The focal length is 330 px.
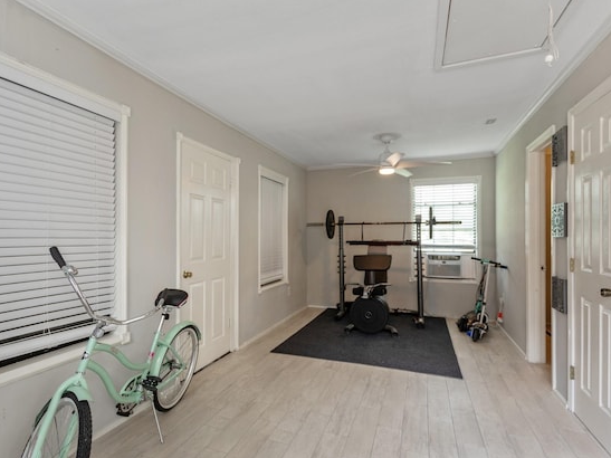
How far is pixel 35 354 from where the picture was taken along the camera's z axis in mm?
1821

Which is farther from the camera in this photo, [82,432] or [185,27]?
[185,27]

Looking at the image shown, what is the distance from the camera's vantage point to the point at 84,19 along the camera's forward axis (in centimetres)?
188

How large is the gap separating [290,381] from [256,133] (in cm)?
279

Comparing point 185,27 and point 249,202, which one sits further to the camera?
point 249,202

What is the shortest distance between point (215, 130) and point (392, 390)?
2.99 metres

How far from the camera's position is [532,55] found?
7.66ft

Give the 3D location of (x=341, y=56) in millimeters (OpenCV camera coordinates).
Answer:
(246, -1201, 2330)

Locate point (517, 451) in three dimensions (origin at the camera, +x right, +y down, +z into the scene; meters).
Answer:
(1.29, 1.35, 2.10)

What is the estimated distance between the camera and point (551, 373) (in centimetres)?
323

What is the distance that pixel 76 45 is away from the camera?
199 cm

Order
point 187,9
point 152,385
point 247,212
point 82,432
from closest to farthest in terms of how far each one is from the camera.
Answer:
point 82,432 → point 187,9 → point 152,385 → point 247,212

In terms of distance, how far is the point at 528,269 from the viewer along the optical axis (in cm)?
354

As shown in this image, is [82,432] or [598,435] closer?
[82,432]

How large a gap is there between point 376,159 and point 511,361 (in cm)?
329

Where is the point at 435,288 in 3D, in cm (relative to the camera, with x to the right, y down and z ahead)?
(210, 97, 554)

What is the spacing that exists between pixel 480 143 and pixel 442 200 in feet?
3.83

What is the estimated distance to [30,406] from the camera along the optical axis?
1.76m

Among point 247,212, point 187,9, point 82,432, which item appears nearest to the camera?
point 82,432

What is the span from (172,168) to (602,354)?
328 cm

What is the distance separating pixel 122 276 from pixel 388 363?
2665 millimetres

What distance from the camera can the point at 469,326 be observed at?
177 inches

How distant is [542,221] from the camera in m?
3.55
